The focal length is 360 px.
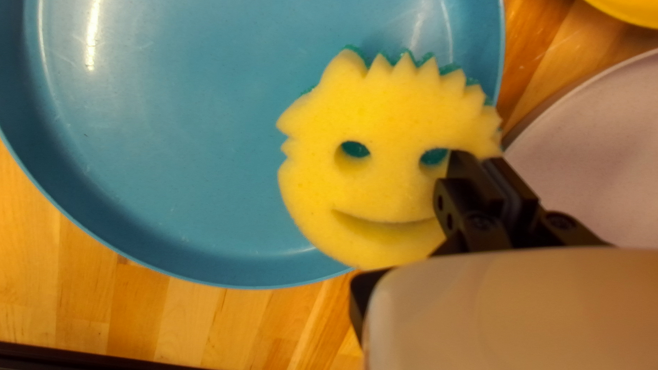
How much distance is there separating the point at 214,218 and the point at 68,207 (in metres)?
0.08

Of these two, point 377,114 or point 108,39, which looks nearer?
point 377,114

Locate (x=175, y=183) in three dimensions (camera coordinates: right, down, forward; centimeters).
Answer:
(-9.0, 0.0, 21.8)

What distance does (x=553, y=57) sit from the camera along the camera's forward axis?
0.686ft

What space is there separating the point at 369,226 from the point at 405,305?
0.10 m

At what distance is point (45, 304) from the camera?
254mm

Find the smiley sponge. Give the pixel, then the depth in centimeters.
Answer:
(384,178), 15.3 centimeters

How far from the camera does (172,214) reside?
8.91 inches

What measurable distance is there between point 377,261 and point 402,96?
7.6 centimetres

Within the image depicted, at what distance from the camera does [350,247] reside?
16.8cm

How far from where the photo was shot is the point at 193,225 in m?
0.23

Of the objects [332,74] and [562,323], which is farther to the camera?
[332,74]

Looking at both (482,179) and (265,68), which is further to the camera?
(265,68)

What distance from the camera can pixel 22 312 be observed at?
0.839 ft

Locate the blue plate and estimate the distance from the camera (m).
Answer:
(172,137), 0.206 m

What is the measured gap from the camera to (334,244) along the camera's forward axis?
0.17 m

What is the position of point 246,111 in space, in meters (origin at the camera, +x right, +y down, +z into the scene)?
(-0.044, -0.040, 0.204)

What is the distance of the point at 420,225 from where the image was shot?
167 millimetres

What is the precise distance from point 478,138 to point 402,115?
0.105 ft
